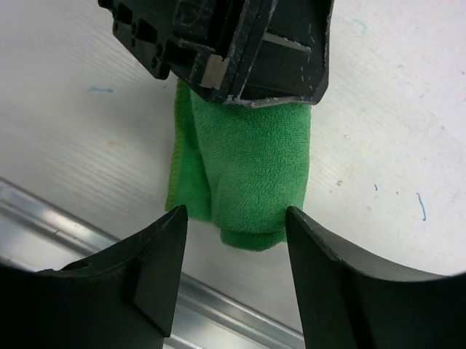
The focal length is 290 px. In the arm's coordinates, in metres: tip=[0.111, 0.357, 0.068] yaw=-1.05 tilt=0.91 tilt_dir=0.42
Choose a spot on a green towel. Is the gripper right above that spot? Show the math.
Green towel: pixel (240, 161)
Where the gripper would land: (235, 213)
Offset right in the image ≈ 0.002 m
Offset up in the image ≈ 0.028 m
Image right, in the arm's axes = (cos(yaw), sin(yaw)) = (cos(-1.05), sin(-1.05)) = (0.498, -0.867)
Image up, in the arm's axes = (-sin(yaw), cos(yaw)) = (0.867, 0.498)
Move = offset right * image right + offset up * image up = 0.002 * (0.498, -0.867) + 0.028 * (0.867, 0.498) = (0.025, 0.012) m
Goal = tip + move = (0.111, 0.357) + (0.025, 0.012) = (0.136, 0.369) m
Length of the move = sqrt(0.025^2 + 0.012^2) = 0.028 m
Lined up (within 0.02 m)? 0.028 >= 0.02, so no
